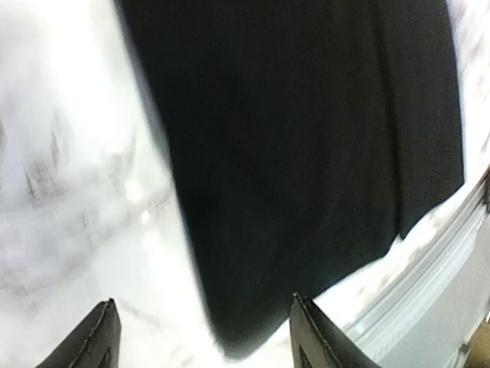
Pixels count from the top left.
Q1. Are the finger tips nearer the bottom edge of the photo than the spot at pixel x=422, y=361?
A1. No

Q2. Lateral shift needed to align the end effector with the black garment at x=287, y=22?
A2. 4.0 cm to the right

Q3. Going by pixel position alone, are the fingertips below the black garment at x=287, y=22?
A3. Yes

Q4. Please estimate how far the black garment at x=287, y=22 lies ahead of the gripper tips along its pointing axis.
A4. 10.1 cm

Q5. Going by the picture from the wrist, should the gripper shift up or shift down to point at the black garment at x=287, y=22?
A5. Up

